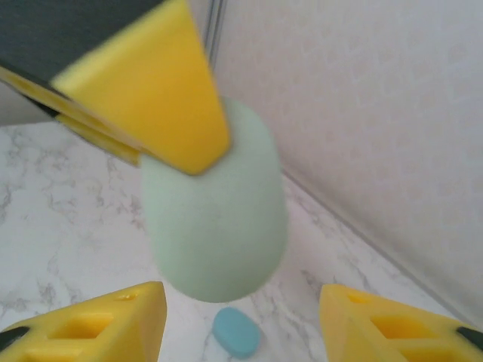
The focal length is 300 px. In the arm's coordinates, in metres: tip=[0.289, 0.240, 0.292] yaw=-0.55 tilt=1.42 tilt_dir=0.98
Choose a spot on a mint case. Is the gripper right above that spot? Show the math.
Mint case: at (219, 234)
Going straight down, the gripper lands at: (242, 296)
Gap right in the picture ≈ -0.012 m
Gap up in the picture ≈ 0.001 m
Picture right, in the arm's axes = (cos(yaw), sin(yaw)) = (cos(-0.55), sin(-0.55)) = (0.853, -0.523)
Picture up, in the arm's axes = (-sin(yaw), cos(yaw)) = (0.523, 0.853)
Move = gap right × picture right + gap up × picture up = -0.012 × (0.853, -0.523) + 0.001 × (0.523, 0.853) = (-0.010, 0.007) m
Target = tip + move = (0.289, 0.240) + (-0.010, 0.007) = (0.279, 0.247) m
Length of the move = √((-0.010)² + 0.007²) = 0.012 m
Lined up (within 0.02 m)? 0.012 < 0.02, so yes
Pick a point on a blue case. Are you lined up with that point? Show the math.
Blue case: at (236, 332)
Going straight down, the gripper lands at: (242, 296)
Gap right in the picture ≈ 0.057 m (measured parallel to the ground, though from here the point appears left of the landing spot)
Gap up in the picture ≈ 0.127 m (measured parallel to the ground, though from here the point appears below the landing spot)
Picture right, in the arm's axes = (cos(yaw), sin(yaw)) = (cos(-0.55), sin(-0.55)) = (0.853, -0.523)
Picture up, in the arm's axes = (-sin(yaw), cos(yaw)) = (0.523, 0.853)
Move = gap right × picture right + gap up × picture up = 0.057 × (0.853, -0.523) + 0.127 × (0.523, 0.853) = (0.115, 0.079) m
Target = tip + move = (0.289, 0.240) + (0.115, 0.079) = (0.404, 0.319) m
Length of the move = √(0.115² + 0.079²) = 0.140 m
Lined up (within 0.02 m)? 0.140 ≥ 0.02, so no
